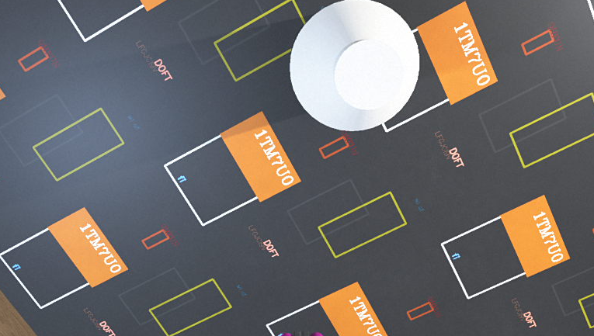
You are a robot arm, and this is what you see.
Camera-wise, the bottle at column 356, row 65 or the surface at column 567, row 98, which is closer? Tell me briefly.

The bottle at column 356, row 65, I think.

When you look at this photo, can you tell me which of the two, the surface at column 411, row 76 or the surface at column 84, row 245, is positioned farther away from the camera that took it? Answer in a sentence.

The surface at column 84, row 245 is deeper.

Let me know the depth of the surface at column 203, row 330. (in centimeters) Tell me briefly.

42.1cm, roughly.

How long would a straight line from the surface at column 567, row 199 to the bottle at column 356, row 65 be? (in centimeters) Answer in a sentence.

I'd say 28.6cm.

From the camera, how far is the surface at column 69, row 203? (in centimeters) Answer in a sentence.

That's 38.5cm.

